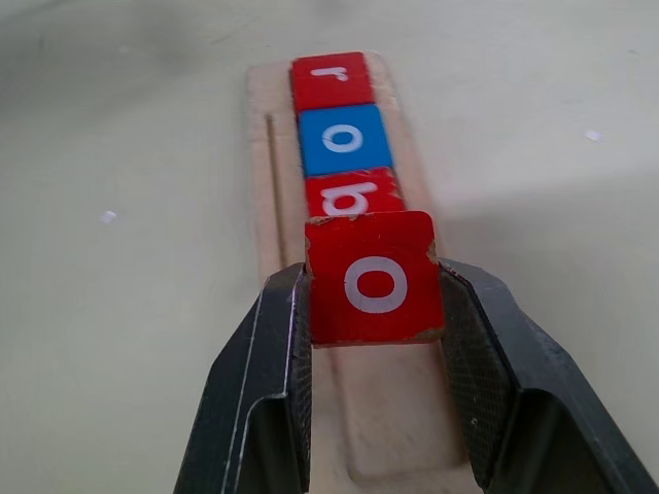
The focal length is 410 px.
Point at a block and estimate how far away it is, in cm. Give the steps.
Pixel: (344, 139)
Edge pixels: (302, 144), (385, 133)
Size in the image = √((385 - 302)² + (144 - 133)²) = 84 px
True size ≈ 3.1 cm
Distance = focal length × true size / size in the image = 410 × 3.1 / 84 = 15.1 cm
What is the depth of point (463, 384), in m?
0.077
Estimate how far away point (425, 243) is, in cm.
9.4
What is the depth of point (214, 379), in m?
0.062
